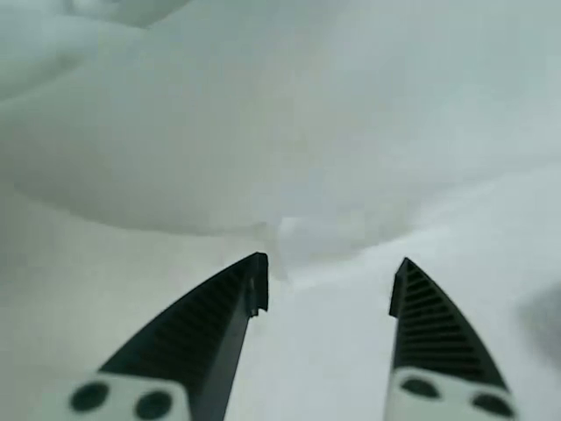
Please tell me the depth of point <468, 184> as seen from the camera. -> Approx. 0.144 m
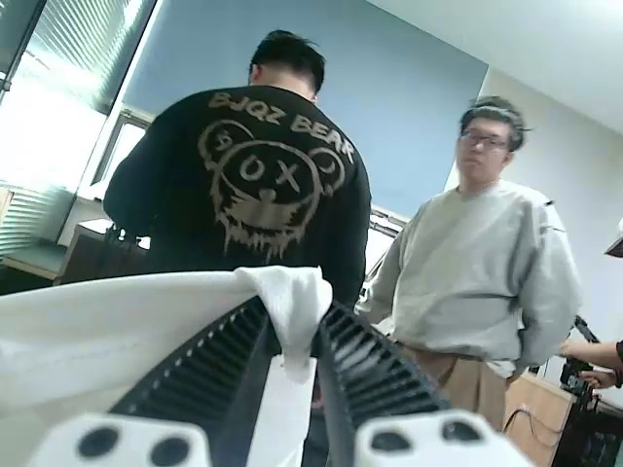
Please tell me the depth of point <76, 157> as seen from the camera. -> Approx. 1.967 m
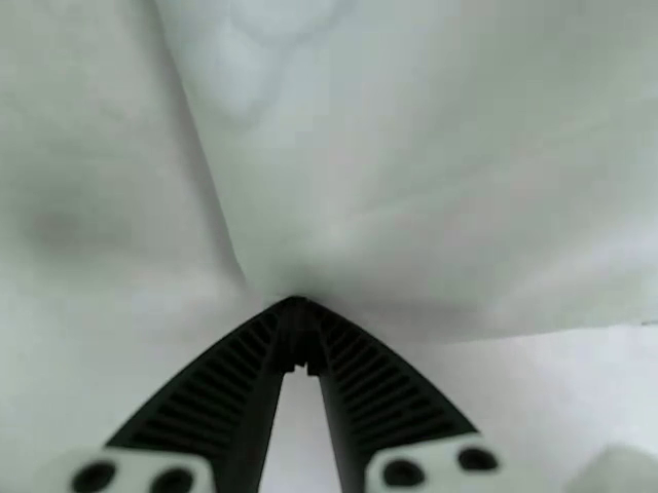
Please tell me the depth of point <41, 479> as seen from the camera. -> Approx. 0.069 m
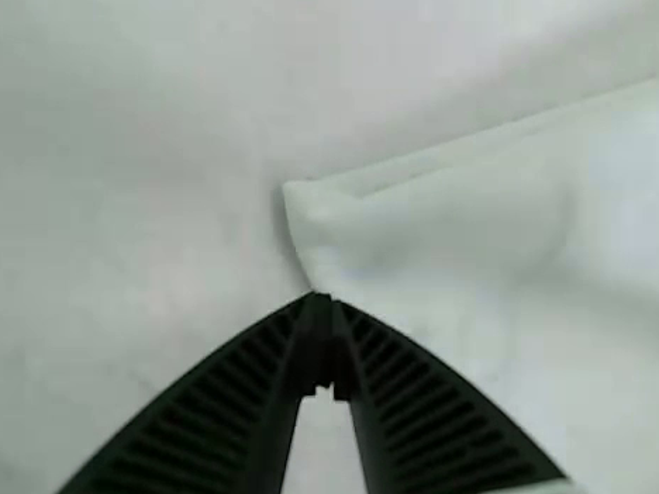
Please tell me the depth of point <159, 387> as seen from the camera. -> Approx. 0.188 m
